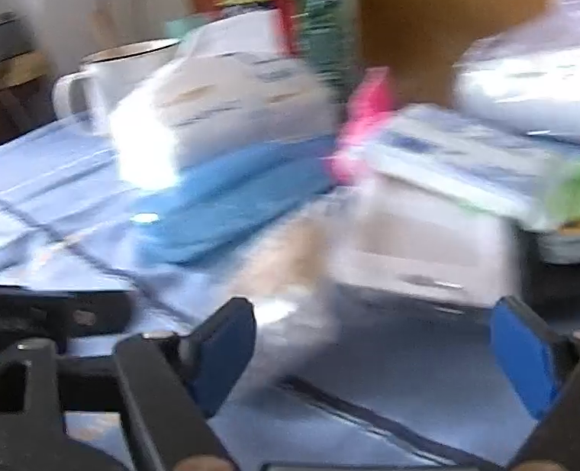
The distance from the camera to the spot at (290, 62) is 17.5 in.
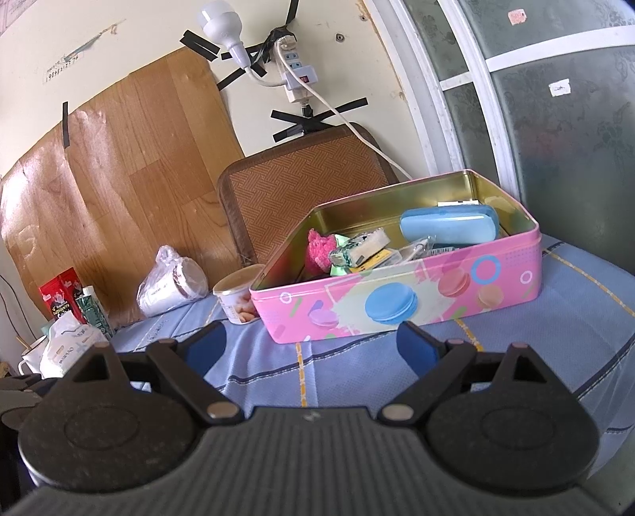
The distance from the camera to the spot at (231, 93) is 22.3 in.
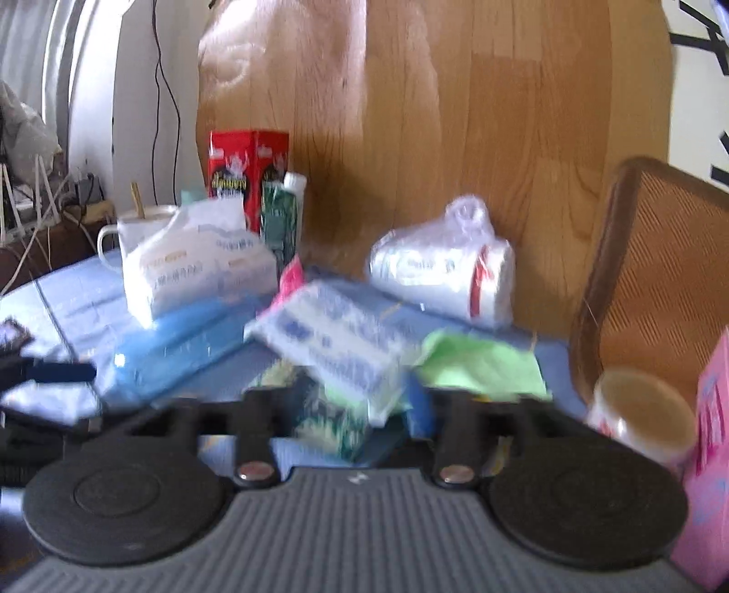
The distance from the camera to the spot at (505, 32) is 11.3 in.
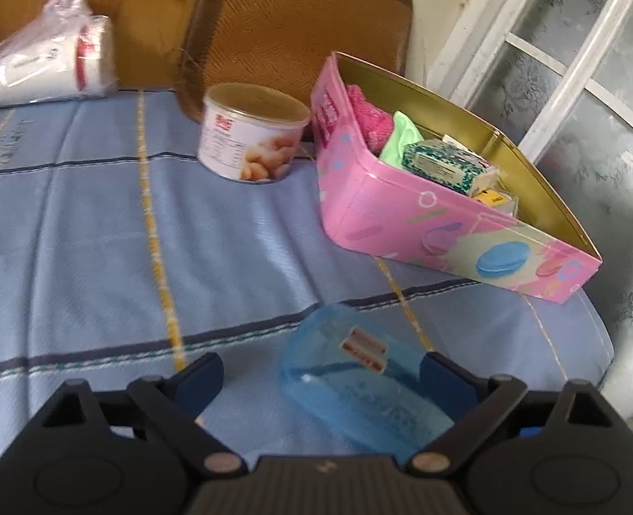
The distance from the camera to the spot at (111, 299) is 6.1 in.
